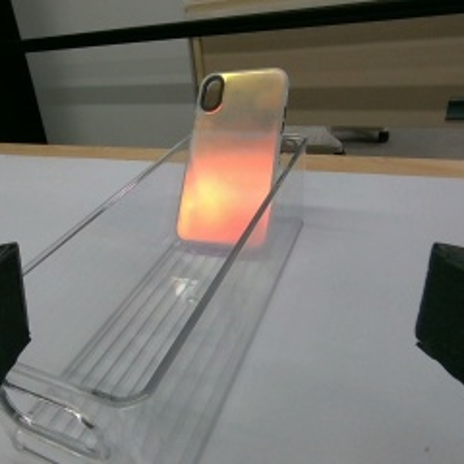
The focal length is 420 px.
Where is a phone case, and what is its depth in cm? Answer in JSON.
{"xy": [238, 111], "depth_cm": 33.1}
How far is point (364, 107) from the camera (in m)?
1.334
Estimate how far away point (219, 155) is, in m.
0.330
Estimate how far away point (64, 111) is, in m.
1.819
